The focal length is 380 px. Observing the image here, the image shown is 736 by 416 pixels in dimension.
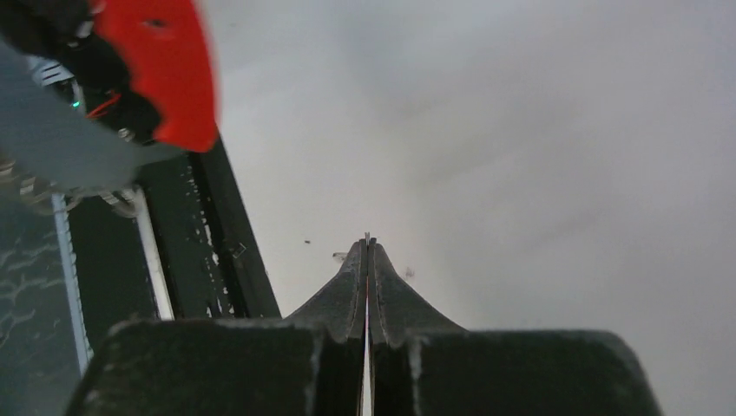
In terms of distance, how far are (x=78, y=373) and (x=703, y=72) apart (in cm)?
64.4

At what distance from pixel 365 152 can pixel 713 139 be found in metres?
0.34

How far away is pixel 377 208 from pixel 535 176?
0.15 metres

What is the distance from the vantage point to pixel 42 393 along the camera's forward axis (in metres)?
0.29

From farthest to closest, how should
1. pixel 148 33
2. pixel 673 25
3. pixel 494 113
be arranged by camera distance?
1. pixel 673 25
2. pixel 494 113
3. pixel 148 33

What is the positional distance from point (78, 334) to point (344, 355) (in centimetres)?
36.7

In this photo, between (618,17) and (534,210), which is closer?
(534,210)

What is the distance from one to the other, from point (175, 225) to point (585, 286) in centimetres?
36.4

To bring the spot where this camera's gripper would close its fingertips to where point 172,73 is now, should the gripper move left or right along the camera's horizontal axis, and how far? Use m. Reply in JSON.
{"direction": "left", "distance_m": 0.067}

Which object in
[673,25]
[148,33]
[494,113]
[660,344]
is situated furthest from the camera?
[673,25]

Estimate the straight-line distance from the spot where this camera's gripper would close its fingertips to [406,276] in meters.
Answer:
0.18

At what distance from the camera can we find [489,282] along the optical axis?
31.8 cm

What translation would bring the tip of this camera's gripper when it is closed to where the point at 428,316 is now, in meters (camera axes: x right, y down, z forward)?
(0.014, 0.006, -0.071)

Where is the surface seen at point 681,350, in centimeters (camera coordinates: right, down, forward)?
(25.0, 11.5, 29.7)

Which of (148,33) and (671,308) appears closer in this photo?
(148,33)

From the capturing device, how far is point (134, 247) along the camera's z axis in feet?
1.08

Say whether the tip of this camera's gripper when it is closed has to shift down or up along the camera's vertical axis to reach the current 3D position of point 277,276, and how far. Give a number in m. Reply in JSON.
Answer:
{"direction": "down", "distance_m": 0.043}

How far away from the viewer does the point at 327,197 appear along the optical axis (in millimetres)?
347

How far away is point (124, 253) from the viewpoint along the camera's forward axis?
0.33 meters

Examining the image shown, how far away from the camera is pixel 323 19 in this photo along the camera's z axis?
417 mm

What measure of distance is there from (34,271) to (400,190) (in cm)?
33.1

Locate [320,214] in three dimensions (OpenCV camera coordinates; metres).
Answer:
(-0.046, 0.006, 0.341)

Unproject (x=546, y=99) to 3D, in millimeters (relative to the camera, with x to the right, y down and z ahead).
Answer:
(177, -110, 376)

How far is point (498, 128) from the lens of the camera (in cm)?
36.6

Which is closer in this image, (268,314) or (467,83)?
(268,314)

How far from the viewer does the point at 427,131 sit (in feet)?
1.20

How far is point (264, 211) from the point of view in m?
0.34
